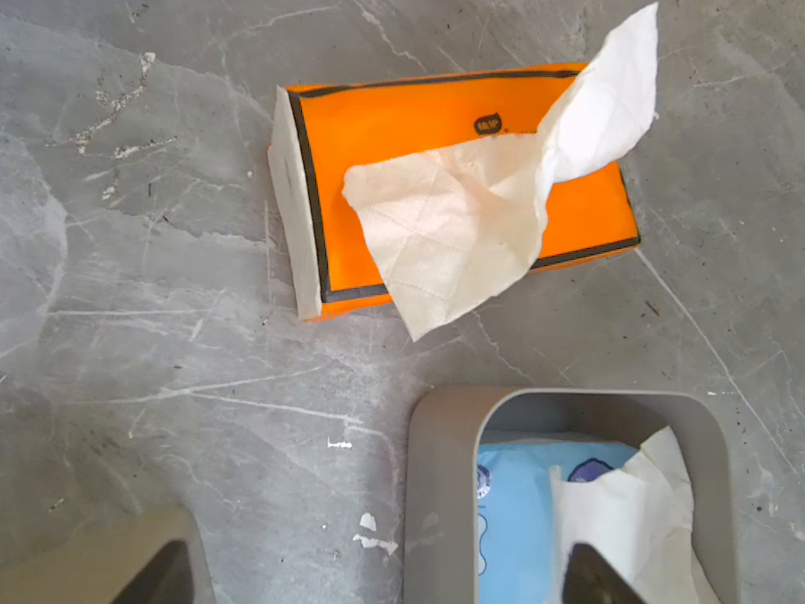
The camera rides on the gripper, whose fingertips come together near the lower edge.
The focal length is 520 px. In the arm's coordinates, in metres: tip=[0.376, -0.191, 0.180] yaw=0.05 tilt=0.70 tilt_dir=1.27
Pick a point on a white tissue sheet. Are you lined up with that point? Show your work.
White tissue sheet: at (461, 226)
Going straight down, the gripper lands at: (273, 449)
Offset right in the image ≈ 0.051 m
Offset up in the image ≈ 0.083 m
Image right, in the arm's axes = (cos(yaw), sin(yaw)) = (cos(0.05), sin(0.05)) = (0.999, 0.050)
Image up, in the arm's axes = (-sin(yaw), cos(yaw)) = (-0.050, 0.999)
Move = offset right × image right + offset up × image up = 0.051 × (0.999, 0.050) + 0.083 × (-0.050, 0.999) = (0.047, 0.085) m
Goal = tip + move = (0.376, -0.191) + (0.047, 0.085) = (0.423, -0.106) m
Length of the move = √(0.047² + 0.085²) = 0.097 m
Lined up (within 0.02 m)? 0.097 ≥ 0.02, so no
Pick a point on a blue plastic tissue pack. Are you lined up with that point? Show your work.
Blue plastic tissue pack: at (513, 551)
Going straight down, the gripper lands at: (273, 449)
Offset right in the image ≈ 0.095 m
Offset up in the image ≈ -0.035 m
Image right, in the arm's axes = (cos(yaw), sin(yaw)) = (cos(0.05), sin(0.05)) = (0.999, 0.050)
Image up, in the arm's axes = (-sin(yaw), cos(yaw)) = (-0.050, 0.999)
Move = offset right × image right + offset up × image up = 0.095 × (0.999, 0.050) + (-0.035) × (-0.050, 0.999) = (0.097, -0.030) m
Goal = tip + move = (0.376, -0.191) + (0.097, -0.030) = (0.473, -0.221) m
Length of the move = √(0.097² + (-0.030)²) = 0.102 m
Lined up (within 0.02 m)? 0.102 ≥ 0.02, so no
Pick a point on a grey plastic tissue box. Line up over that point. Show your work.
Grey plastic tissue box: at (435, 551)
Going straight down, the gripper lands at: (273, 449)
Offset right in the image ≈ 0.065 m
Offset up in the image ≈ -0.036 m
Image right, in the arm's axes = (cos(yaw), sin(yaw)) = (cos(0.05), sin(0.05)) = (0.999, 0.050)
Image up, in the arm's axes = (-sin(yaw), cos(yaw)) = (-0.050, 0.999)
Move = offset right × image right + offset up × image up = 0.065 × (0.999, 0.050) + (-0.036) × (-0.050, 0.999) = (0.067, -0.033) m
Goal = tip + move = (0.376, -0.191) + (0.067, -0.033) = (0.443, -0.224) m
Length of the move = √(0.067² + (-0.033)²) = 0.075 m
Already lined up (within 0.02 m)? 0.075 ≥ 0.02, so no
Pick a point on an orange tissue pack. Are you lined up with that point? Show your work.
Orange tissue pack: at (388, 130)
Going straight down, the gripper lands at: (273, 449)
Offset right in the image ≈ 0.031 m
Offset up in the image ≈ 0.123 m
Image right, in the arm's axes = (cos(yaw), sin(yaw)) = (cos(0.05), sin(0.05)) = (0.999, 0.050)
Image up, in the arm's axes = (-sin(yaw), cos(yaw)) = (-0.050, 0.999)
Move = offset right × image right + offset up × image up = 0.031 × (0.999, 0.050) + 0.123 × (-0.050, 0.999) = (0.025, 0.124) m
Goal = tip + move = (0.376, -0.191) + (0.025, 0.124) = (0.401, -0.067) m
Length of the move = √(0.025² + 0.124²) = 0.126 m
Lined up (within 0.02 m)? 0.126 ≥ 0.02, so no
